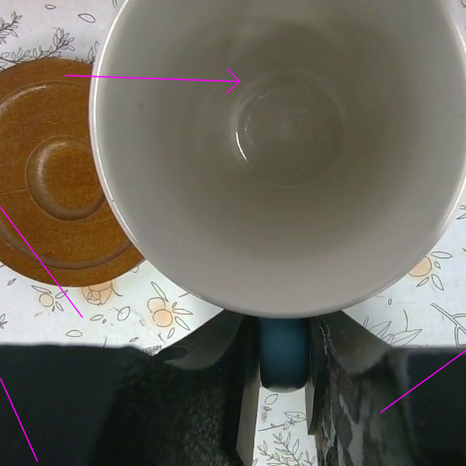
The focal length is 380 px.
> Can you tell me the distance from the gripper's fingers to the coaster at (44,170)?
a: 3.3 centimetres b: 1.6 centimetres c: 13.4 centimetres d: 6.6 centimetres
c
